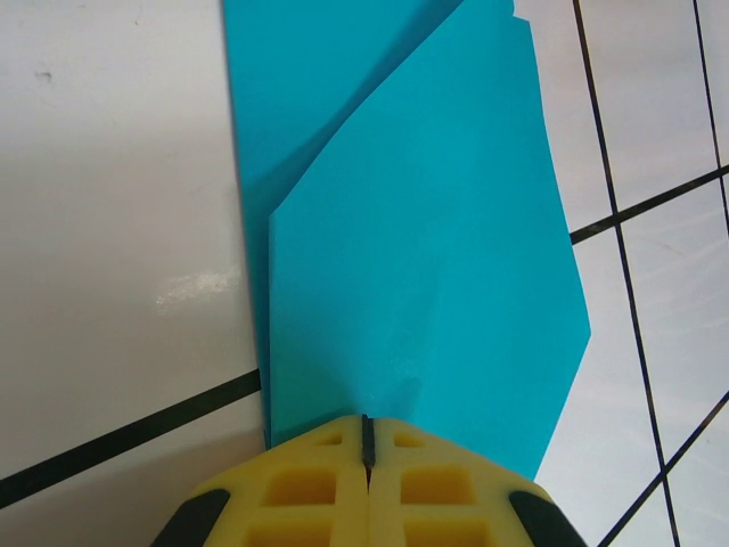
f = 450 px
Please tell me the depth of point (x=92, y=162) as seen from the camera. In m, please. about 0.071 m
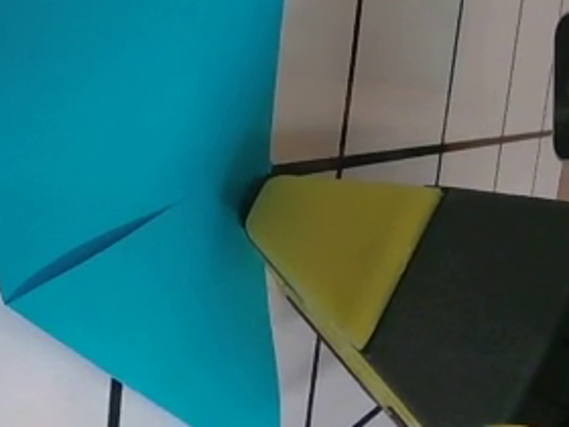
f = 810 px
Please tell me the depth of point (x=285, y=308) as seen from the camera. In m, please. about 0.229 m
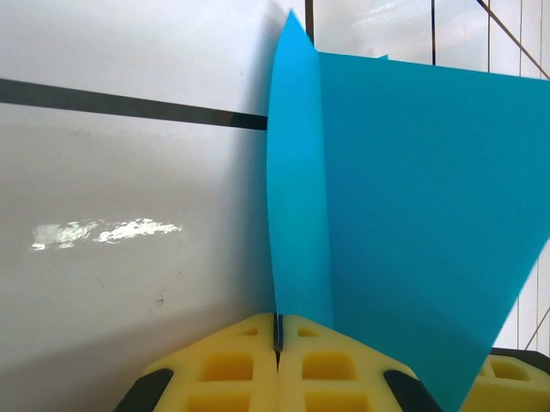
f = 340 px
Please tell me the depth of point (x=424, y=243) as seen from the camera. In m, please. about 0.098 m
